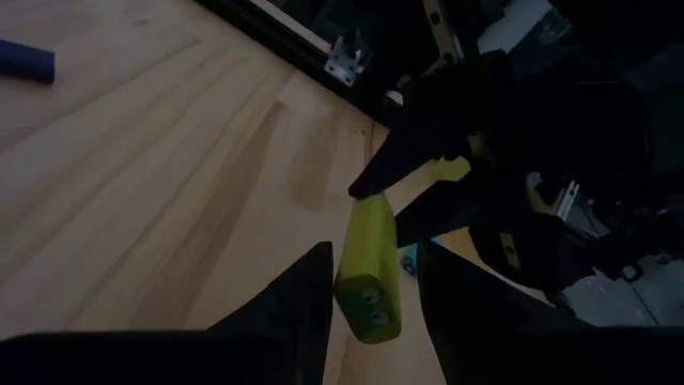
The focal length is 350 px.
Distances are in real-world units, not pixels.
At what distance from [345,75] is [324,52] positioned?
6.5cm

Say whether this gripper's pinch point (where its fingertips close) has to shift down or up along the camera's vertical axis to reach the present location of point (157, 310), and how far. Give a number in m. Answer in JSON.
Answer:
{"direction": "down", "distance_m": 0.048}

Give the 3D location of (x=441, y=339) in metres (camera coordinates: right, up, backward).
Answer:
(0.024, -0.036, -0.086)

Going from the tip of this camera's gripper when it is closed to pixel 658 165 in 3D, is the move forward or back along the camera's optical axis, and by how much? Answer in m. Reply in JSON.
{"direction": "forward", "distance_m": 0.029}

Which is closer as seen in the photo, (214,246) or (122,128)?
(214,246)

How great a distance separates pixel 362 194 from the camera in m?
0.158

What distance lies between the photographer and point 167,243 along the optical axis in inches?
9.08

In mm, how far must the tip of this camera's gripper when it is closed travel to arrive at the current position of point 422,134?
77

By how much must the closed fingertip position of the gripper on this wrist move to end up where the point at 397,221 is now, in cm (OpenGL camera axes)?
(1.7, 0.5, -7.1)

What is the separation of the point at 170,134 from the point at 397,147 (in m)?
0.219

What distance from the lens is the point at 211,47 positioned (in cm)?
42.3

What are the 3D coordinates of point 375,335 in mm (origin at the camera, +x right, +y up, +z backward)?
(10, -43, -107)

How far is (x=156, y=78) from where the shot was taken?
1.089 feet

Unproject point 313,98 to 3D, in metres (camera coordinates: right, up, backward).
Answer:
(-0.043, 0.136, -0.486)

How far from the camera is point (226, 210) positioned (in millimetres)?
276

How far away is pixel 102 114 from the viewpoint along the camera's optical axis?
269 mm

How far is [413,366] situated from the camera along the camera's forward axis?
280 millimetres

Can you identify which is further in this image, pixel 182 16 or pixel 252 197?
pixel 182 16

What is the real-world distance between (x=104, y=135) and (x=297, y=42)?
36.4 centimetres

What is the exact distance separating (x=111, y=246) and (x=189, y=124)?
14.4 cm

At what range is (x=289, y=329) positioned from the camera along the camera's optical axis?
57 mm

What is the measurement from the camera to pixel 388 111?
556 mm

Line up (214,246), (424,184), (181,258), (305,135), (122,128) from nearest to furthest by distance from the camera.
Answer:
(181,258), (214,246), (122,128), (305,135), (424,184)

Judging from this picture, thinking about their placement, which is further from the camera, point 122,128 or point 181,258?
point 122,128

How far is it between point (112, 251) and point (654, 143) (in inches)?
10.95

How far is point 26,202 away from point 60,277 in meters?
0.053

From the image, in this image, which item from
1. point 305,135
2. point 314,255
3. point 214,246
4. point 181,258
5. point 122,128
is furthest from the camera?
point 305,135
